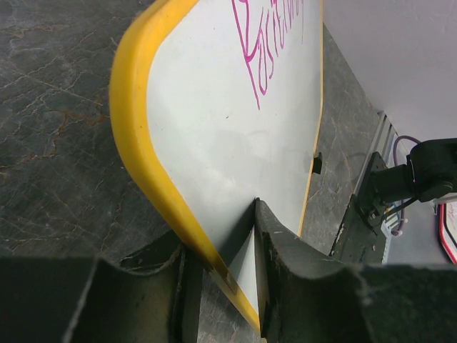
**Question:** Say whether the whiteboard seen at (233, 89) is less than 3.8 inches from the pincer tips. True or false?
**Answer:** true

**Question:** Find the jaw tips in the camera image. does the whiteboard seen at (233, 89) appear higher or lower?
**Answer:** higher

